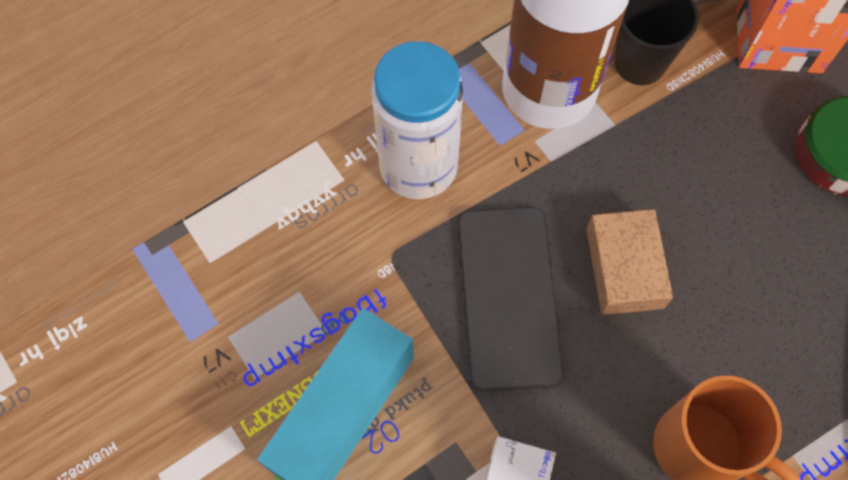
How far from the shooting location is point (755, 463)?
69.8cm

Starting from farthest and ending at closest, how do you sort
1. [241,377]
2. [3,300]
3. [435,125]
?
1. [3,300]
2. [241,377]
3. [435,125]

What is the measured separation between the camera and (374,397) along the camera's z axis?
72.8 centimetres

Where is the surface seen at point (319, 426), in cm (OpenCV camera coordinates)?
(-7.8, 13.8, 71.8)

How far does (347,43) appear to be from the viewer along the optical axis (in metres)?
1.667

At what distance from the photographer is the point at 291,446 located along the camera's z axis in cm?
71.2

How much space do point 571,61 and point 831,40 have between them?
253 mm

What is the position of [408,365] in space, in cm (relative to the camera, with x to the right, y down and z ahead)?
(-1.3, 10.3, 79.2)

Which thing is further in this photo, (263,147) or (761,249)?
(263,147)

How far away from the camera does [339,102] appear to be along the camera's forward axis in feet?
5.332

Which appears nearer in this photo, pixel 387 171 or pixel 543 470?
pixel 543 470

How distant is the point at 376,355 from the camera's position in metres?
0.737

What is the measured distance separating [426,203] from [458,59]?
0.490 feet

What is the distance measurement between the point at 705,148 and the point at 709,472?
310 mm

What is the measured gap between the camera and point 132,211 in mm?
1554

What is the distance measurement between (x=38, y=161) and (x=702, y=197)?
114.9 cm

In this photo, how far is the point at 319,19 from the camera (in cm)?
168.5
